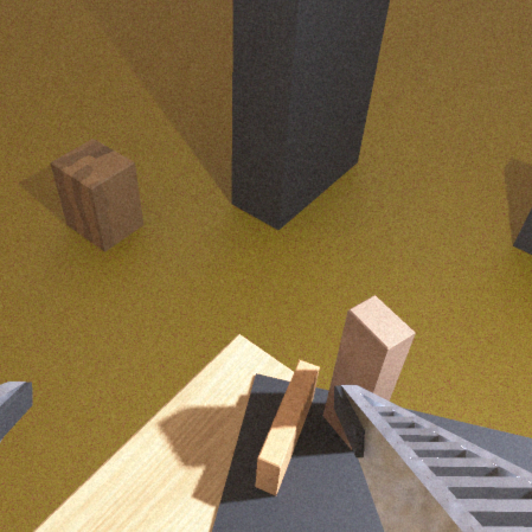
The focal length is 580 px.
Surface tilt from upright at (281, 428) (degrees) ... 90
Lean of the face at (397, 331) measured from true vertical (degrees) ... 90
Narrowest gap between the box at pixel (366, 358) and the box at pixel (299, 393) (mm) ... 10
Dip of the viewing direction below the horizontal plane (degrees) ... 47
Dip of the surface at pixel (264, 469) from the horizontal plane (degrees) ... 90
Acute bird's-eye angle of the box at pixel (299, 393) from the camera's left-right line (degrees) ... 69
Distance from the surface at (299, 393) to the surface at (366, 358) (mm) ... 64
